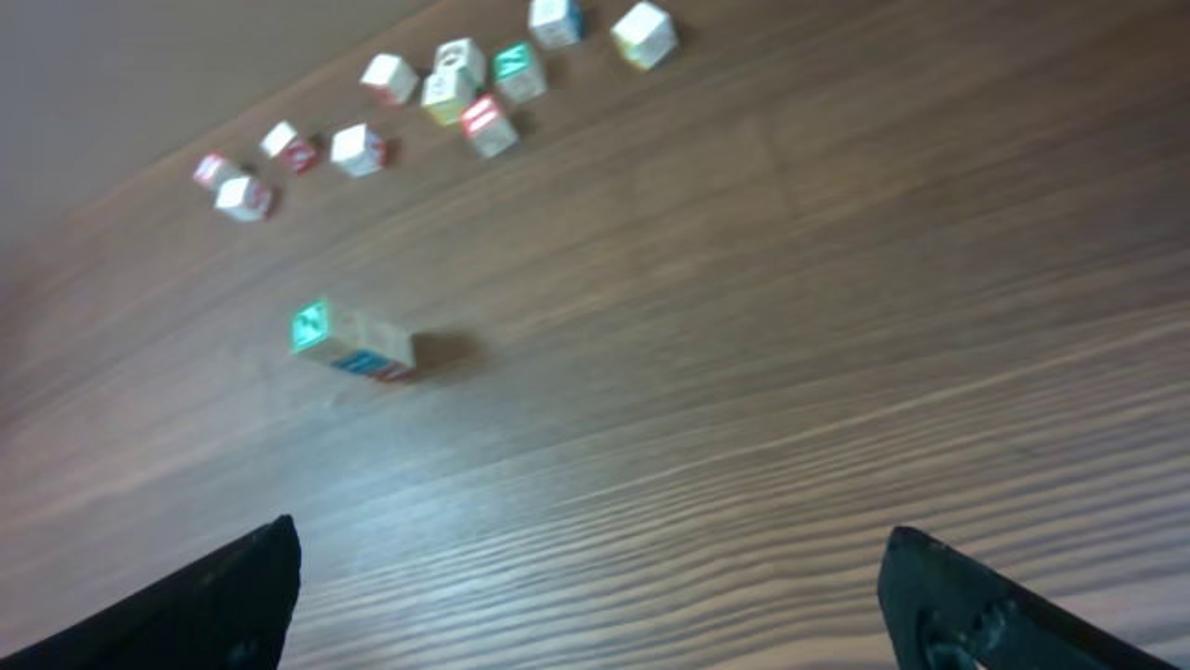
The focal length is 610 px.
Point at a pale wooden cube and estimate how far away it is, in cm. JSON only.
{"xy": [391, 77], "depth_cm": 53.8}
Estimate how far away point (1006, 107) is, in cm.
36.0
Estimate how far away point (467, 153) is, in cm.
51.0
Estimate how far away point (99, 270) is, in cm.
65.6
